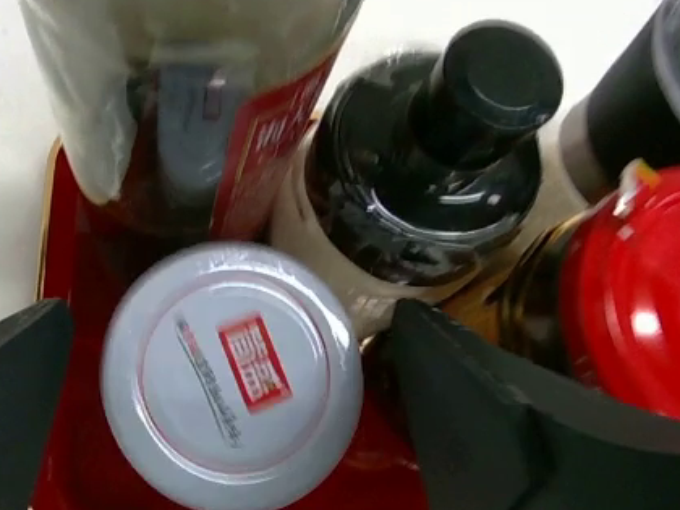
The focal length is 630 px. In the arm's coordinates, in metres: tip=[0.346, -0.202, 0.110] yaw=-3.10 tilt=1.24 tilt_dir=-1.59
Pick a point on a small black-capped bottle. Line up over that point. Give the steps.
Small black-capped bottle: pixel (425, 162)
Where the gripper would land: (228, 314)
Offset right in the picture ~ 0.041 m
Offset up in the picture ~ 0.030 m
Picture right, in the arm's axes = (cos(yaw), sin(yaw)) = (cos(-3.10), sin(-3.10)) = (-0.999, -0.042)
Picture up, in the arm's axes = (-sin(yaw), cos(yaw)) = (0.042, -0.999)
Move = offset right * picture right + offset up * picture up = 0.041 * (-0.999, -0.042) + 0.030 * (0.042, -0.999) = (-0.040, -0.032) m
Target = tip + move = (0.346, -0.202) + (-0.040, -0.032) = (0.306, -0.234) m
Length of the move = sqrt((-0.040)**2 + (-0.032)**2) = 0.051 m
Lined up before moving (within 0.02 m)? 0.051 >= 0.02, so no
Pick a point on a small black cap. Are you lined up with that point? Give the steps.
Small black cap: pixel (496, 85)
Where the gripper would land: (228, 314)
Offset right in the picture ~ 0.046 m
Offset up in the picture ~ 0.035 m
Picture right, in the arm's axes = (cos(yaw), sin(yaw)) = (cos(-3.10), sin(-3.10)) = (-0.999, -0.042)
Picture up, in the arm's axes = (-sin(yaw), cos(yaw)) = (0.042, -0.999)
Move = offset right * picture right + offset up * picture up = 0.046 * (-0.999, -0.042) + 0.035 * (0.042, -0.999) = (-0.044, -0.037) m
Target = tip + move = (0.346, -0.202) + (-0.044, -0.037) = (0.302, -0.239) m
Length of the move = sqrt((-0.044)**2 + (-0.037)**2) = 0.057 m
Lined up (within 0.02 m)? 0.057 >= 0.02, so no
